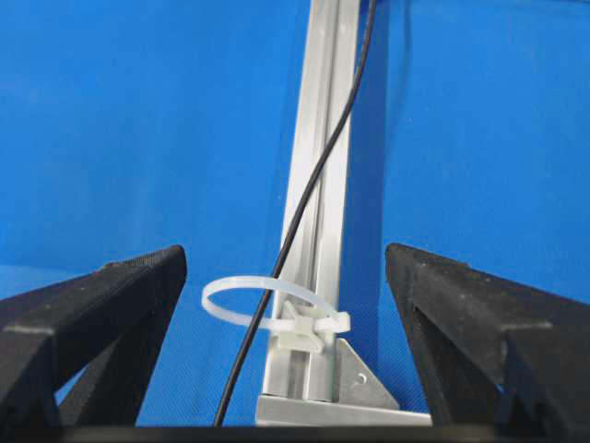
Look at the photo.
Depth to the point at [572, 94], please. Round it.
Approximately 37 cm

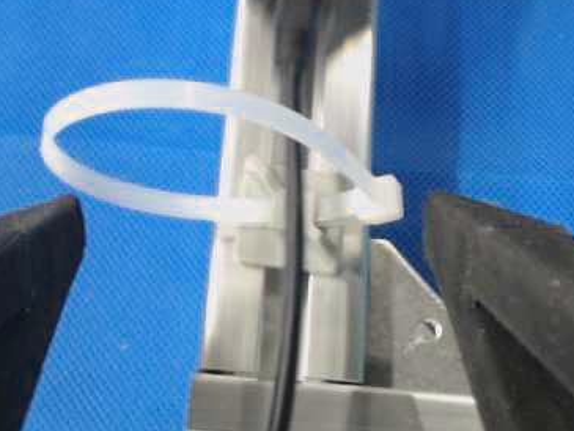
Depth to the point at [433, 167], please. Round it.
Approximately 23 cm

